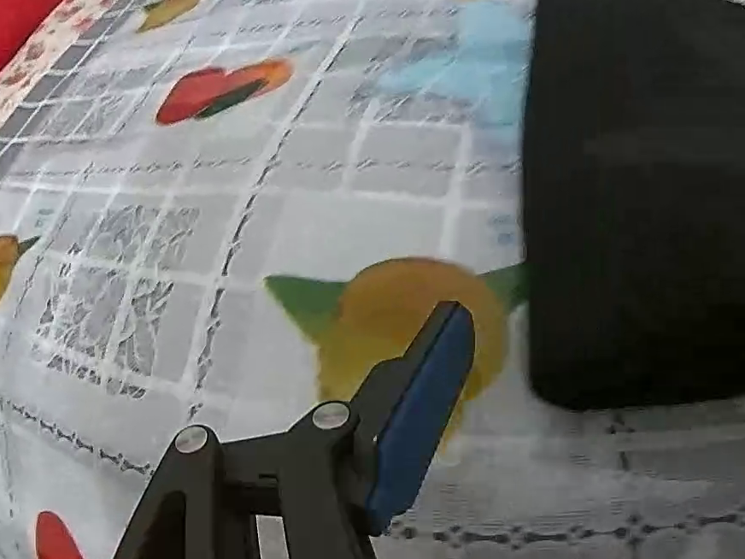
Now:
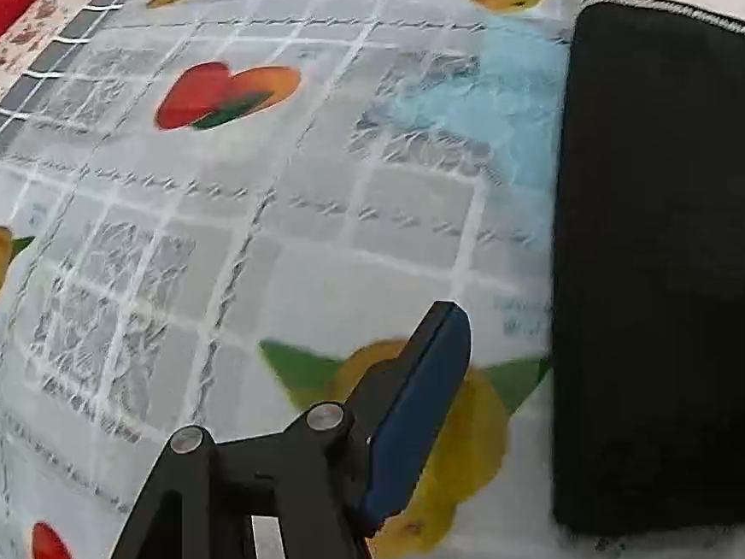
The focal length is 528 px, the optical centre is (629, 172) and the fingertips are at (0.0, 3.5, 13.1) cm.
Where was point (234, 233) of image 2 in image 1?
[239, 195]
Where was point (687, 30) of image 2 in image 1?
out of view
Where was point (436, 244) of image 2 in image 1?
[430, 178]
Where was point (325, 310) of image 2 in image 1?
[328, 244]
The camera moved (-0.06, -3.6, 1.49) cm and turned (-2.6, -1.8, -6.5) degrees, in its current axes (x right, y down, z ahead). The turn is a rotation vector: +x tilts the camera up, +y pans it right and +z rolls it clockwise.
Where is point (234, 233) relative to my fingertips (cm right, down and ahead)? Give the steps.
Match in image 1: (239, 195)
Lens distortion: too large to triangulate
Estimated depth ≈ 14.4 cm
Right of the camera ≈ -13.7 cm
Down from the camera ≈ 2.1 cm
From the fingertips = (right, down, depth) − fingertips = (-13.7, 2.1, 14.4) − (0.0, 3.5, 13.1) = (-13.7, -1.4, 1.3) cm
Is that point where the fingertips would close? no
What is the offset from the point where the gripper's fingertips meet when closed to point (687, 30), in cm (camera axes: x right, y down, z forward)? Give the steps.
Match in image 1: out of view, so can't triangulate
Estimated depth ≈ 21.0 cm
Right of the camera ≈ 2.3 cm
Down from the camera ≈ -5.8 cm
From the fingertips = (right, down, depth) − fingertips = (2.3, -5.8, 21.0) − (0.0, 3.5, 13.1) = (2.3, -9.3, 7.9) cm
Is that point where the fingertips would close? no
